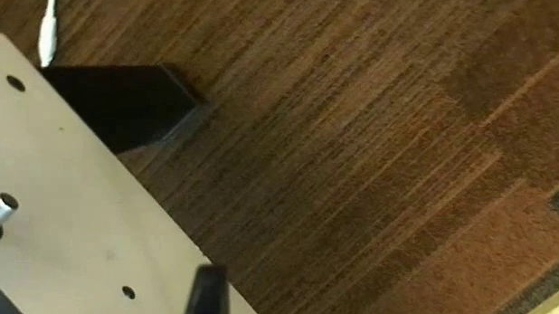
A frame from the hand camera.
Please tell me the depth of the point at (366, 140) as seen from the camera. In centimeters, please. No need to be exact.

It's roughly 129 centimeters from the lens.

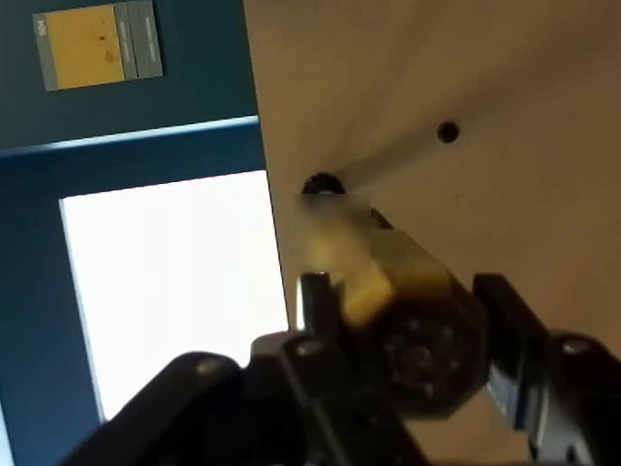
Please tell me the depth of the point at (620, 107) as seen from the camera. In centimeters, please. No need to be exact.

It's roughly 42 centimeters from the lens.

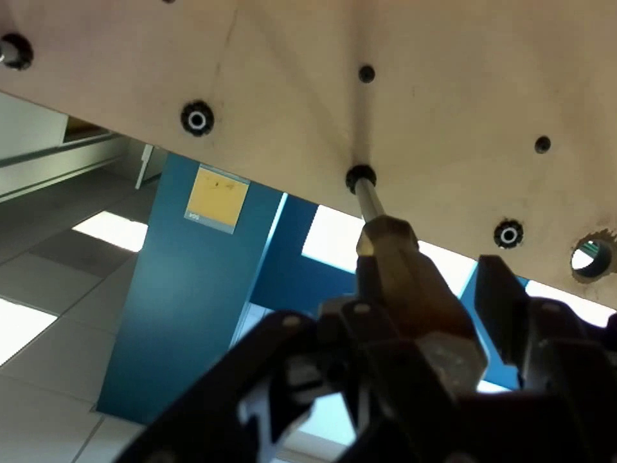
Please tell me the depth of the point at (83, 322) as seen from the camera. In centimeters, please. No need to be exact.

It's roughly 215 centimeters from the lens.

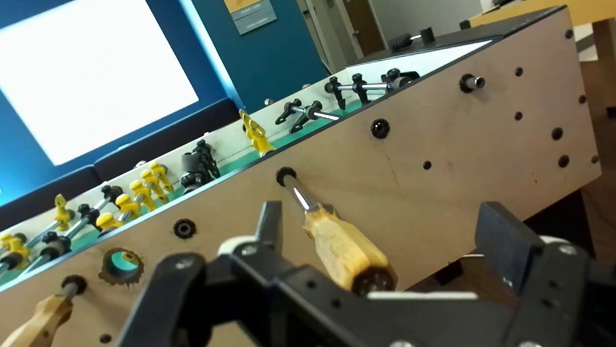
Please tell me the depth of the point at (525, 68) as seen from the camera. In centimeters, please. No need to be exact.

It's roughly 53 centimeters from the lens.

